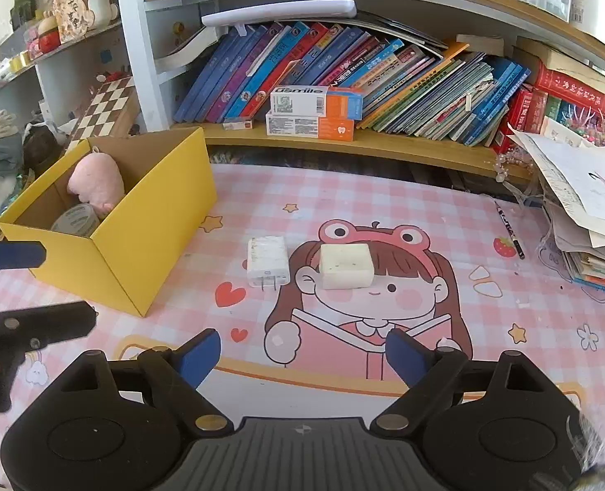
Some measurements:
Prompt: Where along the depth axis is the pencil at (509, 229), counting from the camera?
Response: Close to 38.3 cm.

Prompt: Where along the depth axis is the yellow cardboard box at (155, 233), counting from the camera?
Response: Close to 30.5 cm.

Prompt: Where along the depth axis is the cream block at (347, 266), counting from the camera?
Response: Close to 30.9 cm.

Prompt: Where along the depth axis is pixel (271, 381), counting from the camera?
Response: Close to 25.1 cm.

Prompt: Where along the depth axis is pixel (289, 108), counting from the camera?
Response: Close to 46.3 cm.

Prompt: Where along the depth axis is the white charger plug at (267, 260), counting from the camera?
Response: Close to 31.8 cm.

